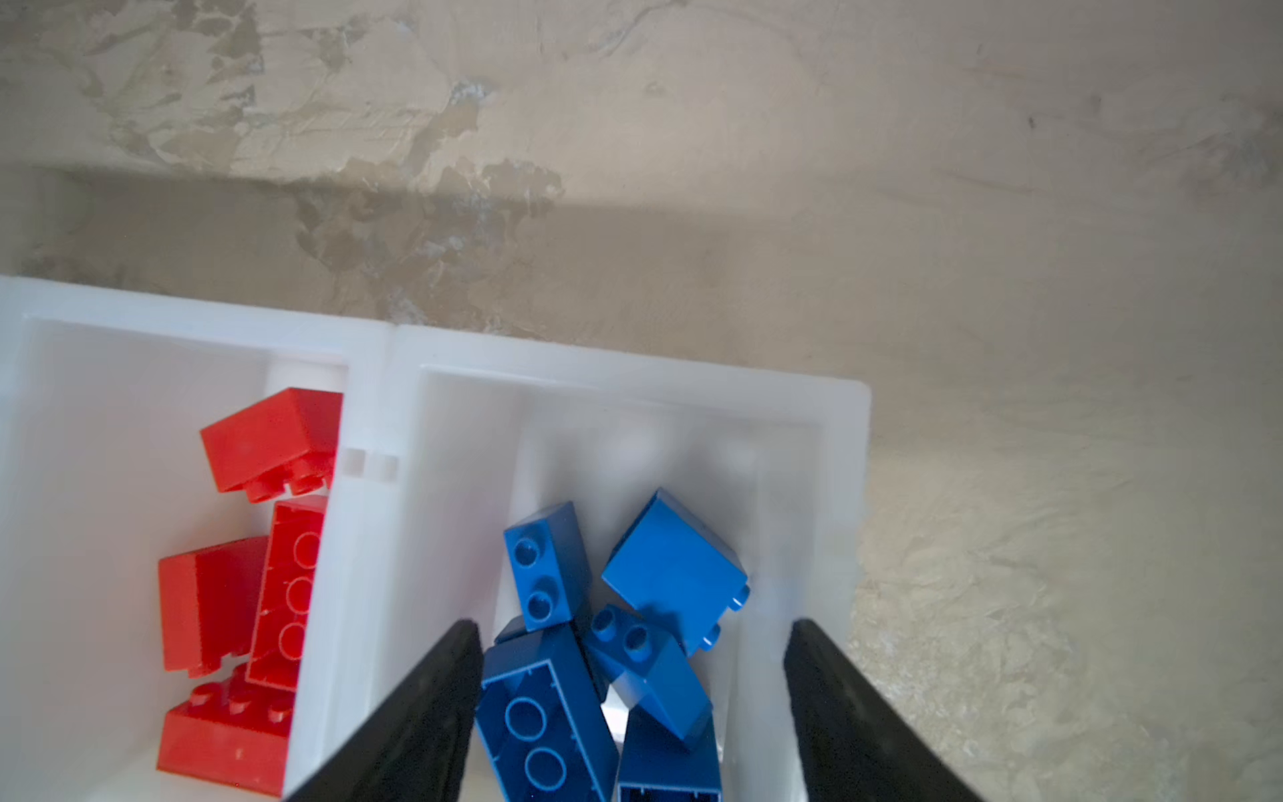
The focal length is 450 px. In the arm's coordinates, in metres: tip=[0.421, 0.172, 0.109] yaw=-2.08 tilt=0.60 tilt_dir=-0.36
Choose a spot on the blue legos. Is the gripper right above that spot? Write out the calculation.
Blue legos: at (666, 577)
Where the gripper would land: (653, 584)
Error right in the image ~ 0.004 m
Error up in the image ~ 0.002 m
Image right, in the arm's axes = (cos(yaw), sin(yaw)) = (cos(-2.08), sin(-2.08)) = (-0.487, -0.873)
Image up, in the arm's axes = (-sin(yaw), cos(yaw)) = (0.873, -0.487)
Move = error right * image right + error up * image up = 0.004 * (-0.487, -0.873) + 0.002 * (0.873, -0.487) = (0.000, -0.004) m
Target = tip + move = (0.421, 0.172) + (0.000, -0.004) = (0.421, 0.168) m
Distance to move = sqrt(0.000**2 + (-0.004)**2) = 0.004 m
Lined up (within 0.02 m)? 0.004 < 0.02, so yes
